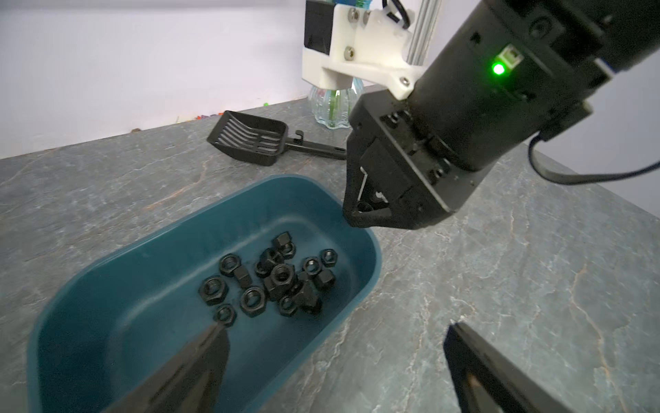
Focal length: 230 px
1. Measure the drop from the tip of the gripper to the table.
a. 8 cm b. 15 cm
b
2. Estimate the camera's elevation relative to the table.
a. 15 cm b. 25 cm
b
